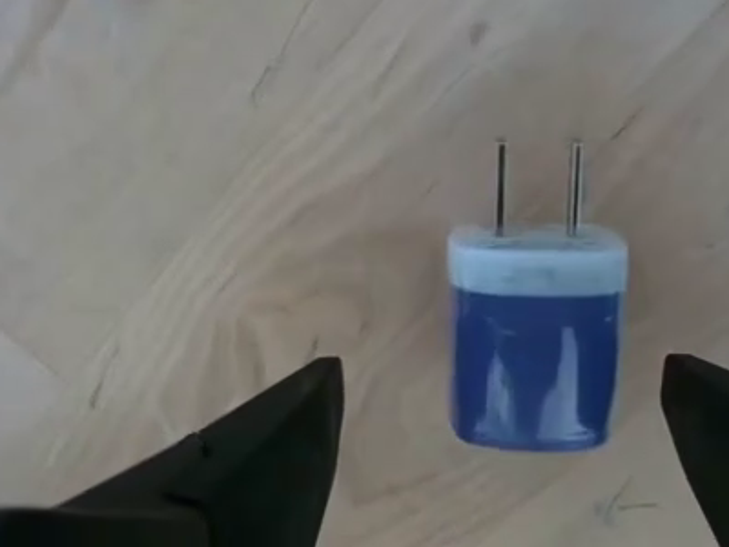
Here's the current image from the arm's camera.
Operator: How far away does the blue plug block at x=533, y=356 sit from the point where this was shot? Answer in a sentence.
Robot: The blue plug block at x=533, y=356 has a depth from the camera of 9.6 centimeters.
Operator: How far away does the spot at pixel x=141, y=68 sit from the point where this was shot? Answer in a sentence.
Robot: The spot at pixel x=141, y=68 has a depth from the camera of 12.8 centimeters.
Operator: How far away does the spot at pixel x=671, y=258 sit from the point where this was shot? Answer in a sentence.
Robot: The spot at pixel x=671, y=258 has a depth from the camera of 11.4 centimeters.
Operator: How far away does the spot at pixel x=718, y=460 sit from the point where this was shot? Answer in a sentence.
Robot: The spot at pixel x=718, y=460 has a depth from the camera of 8.1 centimeters.
